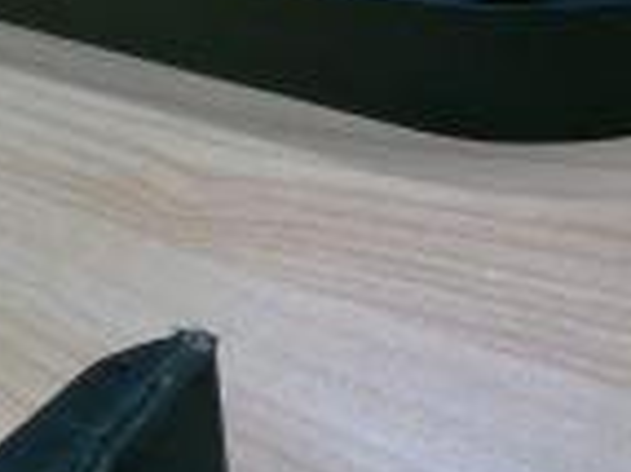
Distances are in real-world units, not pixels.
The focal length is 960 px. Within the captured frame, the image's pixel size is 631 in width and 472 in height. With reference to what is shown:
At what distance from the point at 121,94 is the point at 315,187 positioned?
61 millimetres

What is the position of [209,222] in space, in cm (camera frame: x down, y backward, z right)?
(-0.2, -19.4, -1.9)

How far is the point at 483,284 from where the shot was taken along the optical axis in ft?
0.55

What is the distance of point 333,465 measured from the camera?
0.15 metres

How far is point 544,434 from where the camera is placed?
0.14 m

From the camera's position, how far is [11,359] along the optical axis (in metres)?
0.18

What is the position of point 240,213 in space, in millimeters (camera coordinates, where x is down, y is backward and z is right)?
(-4, -195, -13)

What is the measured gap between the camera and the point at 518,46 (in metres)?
0.18

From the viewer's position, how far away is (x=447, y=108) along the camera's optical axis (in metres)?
0.19

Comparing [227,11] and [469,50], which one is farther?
[227,11]

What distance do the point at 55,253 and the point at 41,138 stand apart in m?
0.04

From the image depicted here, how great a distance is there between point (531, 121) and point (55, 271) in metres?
0.10

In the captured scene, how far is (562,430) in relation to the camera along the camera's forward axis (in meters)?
0.14

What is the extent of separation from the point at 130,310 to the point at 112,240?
0.81 inches

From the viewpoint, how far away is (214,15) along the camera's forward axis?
8.53 inches

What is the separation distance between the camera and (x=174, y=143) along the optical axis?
0.22 m

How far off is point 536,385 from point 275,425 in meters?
0.04

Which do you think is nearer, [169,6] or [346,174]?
[346,174]

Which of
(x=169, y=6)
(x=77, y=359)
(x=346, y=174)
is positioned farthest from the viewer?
(x=169, y=6)

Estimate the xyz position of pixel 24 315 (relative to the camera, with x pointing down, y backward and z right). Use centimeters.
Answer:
(1.5, -18.5, -5.1)

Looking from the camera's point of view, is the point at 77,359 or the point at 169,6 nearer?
the point at 77,359

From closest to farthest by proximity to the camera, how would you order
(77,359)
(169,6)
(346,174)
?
1. (77,359)
2. (346,174)
3. (169,6)

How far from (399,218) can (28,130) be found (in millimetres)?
91
